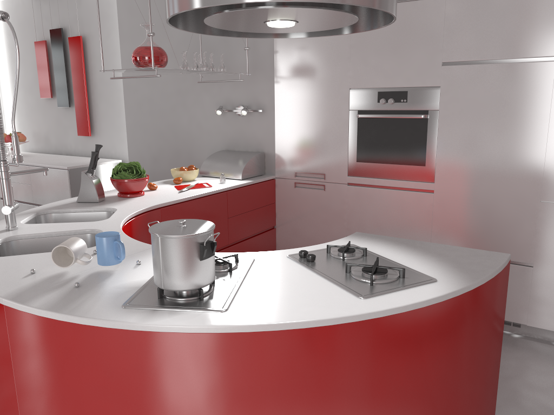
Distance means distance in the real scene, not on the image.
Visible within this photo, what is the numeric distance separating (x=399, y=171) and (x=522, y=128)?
76 centimetres

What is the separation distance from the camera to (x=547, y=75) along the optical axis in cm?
261

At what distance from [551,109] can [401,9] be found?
41.6 inches

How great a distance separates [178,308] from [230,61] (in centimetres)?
279

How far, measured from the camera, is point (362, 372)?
51.8 inches

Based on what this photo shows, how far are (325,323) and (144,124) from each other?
352 centimetres

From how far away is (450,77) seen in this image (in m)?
2.88

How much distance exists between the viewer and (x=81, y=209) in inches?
102

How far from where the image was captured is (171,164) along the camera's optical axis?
426cm

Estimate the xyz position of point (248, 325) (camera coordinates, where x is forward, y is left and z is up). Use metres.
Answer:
(1.22, 0.07, -0.30)

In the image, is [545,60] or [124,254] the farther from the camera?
[545,60]

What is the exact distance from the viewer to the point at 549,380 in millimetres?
2503

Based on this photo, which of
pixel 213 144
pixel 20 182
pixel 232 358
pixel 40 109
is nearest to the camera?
pixel 232 358

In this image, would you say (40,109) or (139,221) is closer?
(139,221)

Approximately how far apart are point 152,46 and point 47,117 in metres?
3.39

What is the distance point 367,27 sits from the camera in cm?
152

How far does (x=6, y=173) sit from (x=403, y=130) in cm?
226

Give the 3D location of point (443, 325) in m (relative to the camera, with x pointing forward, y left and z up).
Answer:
(1.42, -0.49, -0.35)

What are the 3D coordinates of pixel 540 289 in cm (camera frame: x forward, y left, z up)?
(283, -156, -48)

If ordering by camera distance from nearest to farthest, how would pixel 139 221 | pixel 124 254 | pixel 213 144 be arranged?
1. pixel 124 254
2. pixel 139 221
3. pixel 213 144

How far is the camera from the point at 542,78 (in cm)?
263

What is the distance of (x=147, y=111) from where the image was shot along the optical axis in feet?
14.1

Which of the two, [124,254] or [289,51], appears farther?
[289,51]
